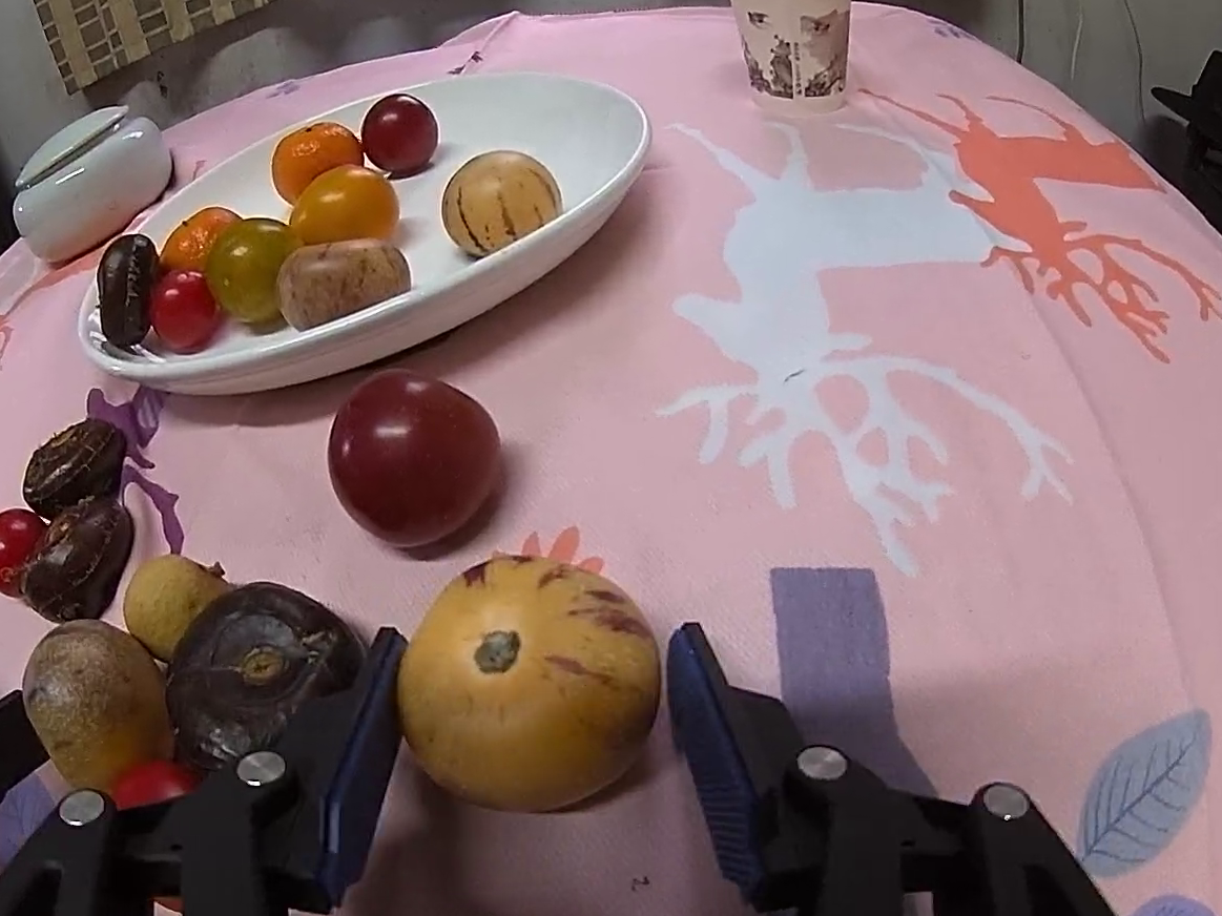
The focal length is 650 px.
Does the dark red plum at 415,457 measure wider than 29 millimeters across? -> yes
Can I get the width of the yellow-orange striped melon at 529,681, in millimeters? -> 44 millimeters
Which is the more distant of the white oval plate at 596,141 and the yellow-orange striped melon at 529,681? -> the white oval plate
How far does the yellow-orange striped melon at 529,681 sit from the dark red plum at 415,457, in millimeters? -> 58 millimeters
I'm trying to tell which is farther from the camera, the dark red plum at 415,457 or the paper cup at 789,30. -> the paper cup
